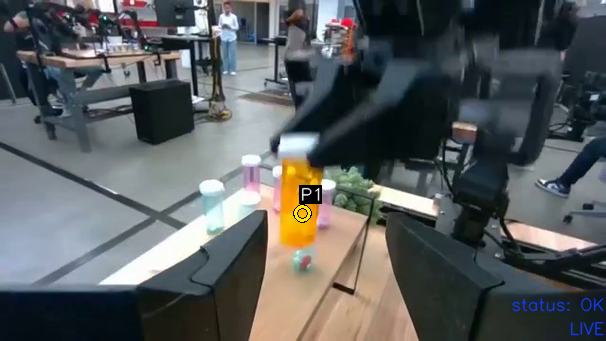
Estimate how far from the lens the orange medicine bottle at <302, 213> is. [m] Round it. Around 0.16 m.
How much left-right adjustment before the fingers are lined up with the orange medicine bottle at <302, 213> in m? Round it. 0.01 m left or so.
